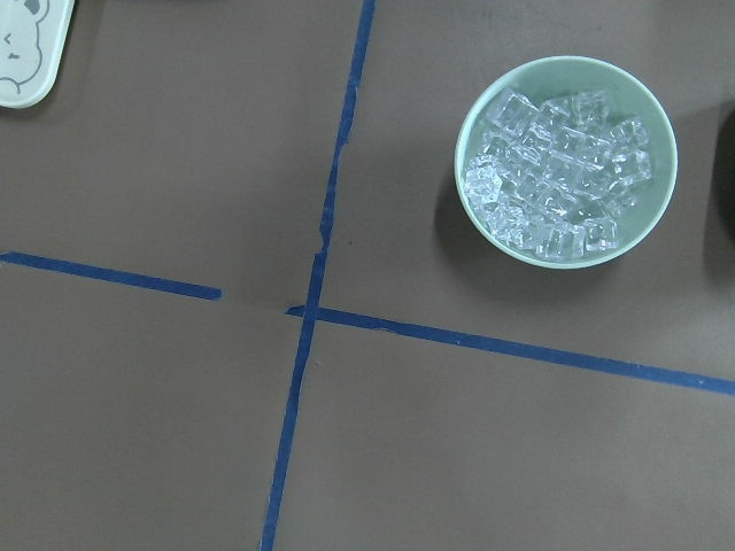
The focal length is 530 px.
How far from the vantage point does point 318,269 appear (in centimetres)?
40.5

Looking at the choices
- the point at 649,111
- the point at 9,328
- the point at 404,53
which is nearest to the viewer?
the point at 649,111

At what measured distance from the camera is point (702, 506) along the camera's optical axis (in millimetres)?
368

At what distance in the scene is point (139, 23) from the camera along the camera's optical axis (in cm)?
43.1

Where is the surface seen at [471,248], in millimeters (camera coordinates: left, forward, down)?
(-76, 393, -19)

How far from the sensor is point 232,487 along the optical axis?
40.6 centimetres

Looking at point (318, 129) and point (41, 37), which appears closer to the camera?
point (318, 129)

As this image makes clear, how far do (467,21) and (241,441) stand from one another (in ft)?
1.191

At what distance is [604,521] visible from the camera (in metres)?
0.375

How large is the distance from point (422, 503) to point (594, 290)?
199 millimetres

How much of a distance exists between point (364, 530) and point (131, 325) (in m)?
0.239

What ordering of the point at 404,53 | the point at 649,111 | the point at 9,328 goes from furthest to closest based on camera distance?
the point at 9,328 → the point at 404,53 → the point at 649,111

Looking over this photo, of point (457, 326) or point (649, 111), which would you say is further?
point (457, 326)

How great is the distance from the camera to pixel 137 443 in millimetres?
415

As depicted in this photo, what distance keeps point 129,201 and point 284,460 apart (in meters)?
0.238

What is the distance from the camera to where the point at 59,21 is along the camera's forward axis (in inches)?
17.13

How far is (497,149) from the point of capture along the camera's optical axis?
1.181ft

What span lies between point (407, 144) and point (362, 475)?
0.251 meters

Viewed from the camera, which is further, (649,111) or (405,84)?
(405,84)

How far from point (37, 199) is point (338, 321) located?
0.268 m

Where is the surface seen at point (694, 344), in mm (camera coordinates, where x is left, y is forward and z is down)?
(-229, 374, 50)

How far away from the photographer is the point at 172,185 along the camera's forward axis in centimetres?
42.1

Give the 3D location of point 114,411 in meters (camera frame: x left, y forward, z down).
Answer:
(0.201, 0.419, 0.109)
